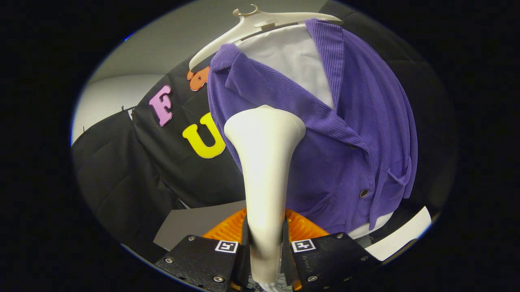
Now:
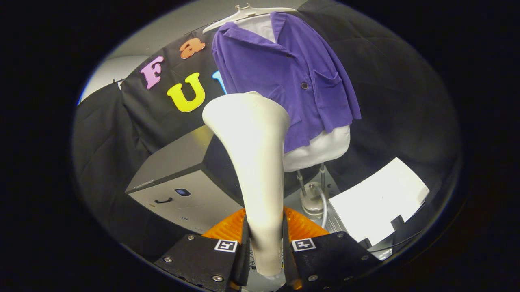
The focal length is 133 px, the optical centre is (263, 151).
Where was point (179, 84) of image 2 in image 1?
[194, 125]
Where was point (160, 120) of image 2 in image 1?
[180, 163]
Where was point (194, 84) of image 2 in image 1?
[211, 127]
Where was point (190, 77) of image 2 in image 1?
[205, 118]
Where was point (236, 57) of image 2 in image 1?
hidden
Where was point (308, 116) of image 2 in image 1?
[356, 222]
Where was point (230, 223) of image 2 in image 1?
on the gripper
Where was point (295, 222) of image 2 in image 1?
on the gripper
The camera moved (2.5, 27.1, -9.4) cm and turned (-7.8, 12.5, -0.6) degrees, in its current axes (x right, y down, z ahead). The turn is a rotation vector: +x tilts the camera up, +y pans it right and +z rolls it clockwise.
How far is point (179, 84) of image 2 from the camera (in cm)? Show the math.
In image 1: (194, 125)
Lens distortion: too large to triangulate
Estimated depth ≈ 71.4 cm
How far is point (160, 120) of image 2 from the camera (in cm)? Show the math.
In image 1: (180, 163)
Lens distortion: too large to triangulate
Estimated depth ≈ 78.2 cm
